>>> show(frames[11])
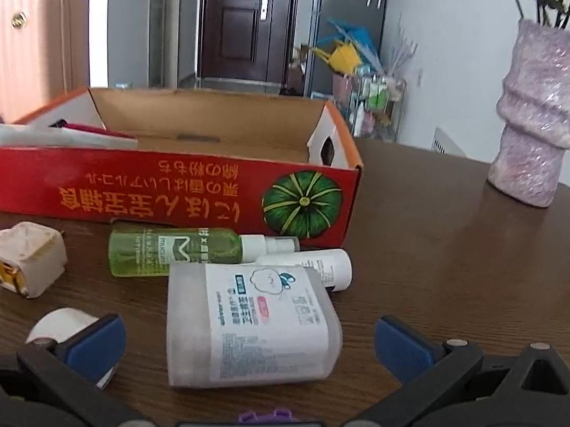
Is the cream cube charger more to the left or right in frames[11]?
left
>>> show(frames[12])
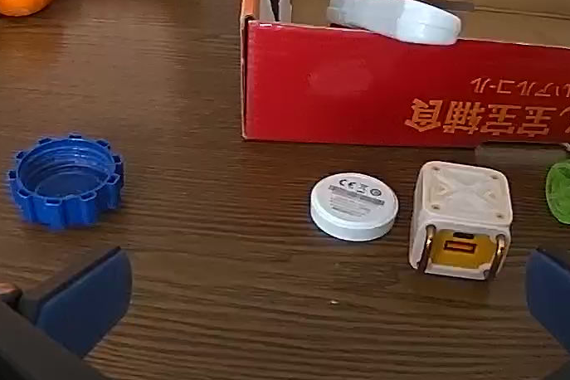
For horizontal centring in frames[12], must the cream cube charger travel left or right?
left
